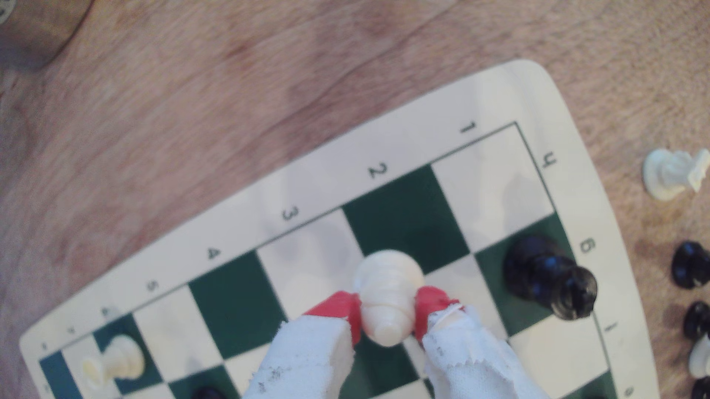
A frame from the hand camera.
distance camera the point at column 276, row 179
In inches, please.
6.9 in
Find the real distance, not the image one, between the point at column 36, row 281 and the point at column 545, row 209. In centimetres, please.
27.0 cm
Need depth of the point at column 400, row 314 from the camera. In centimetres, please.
11.2 cm
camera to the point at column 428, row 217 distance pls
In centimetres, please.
17.0 cm
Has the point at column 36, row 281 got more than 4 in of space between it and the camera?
yes
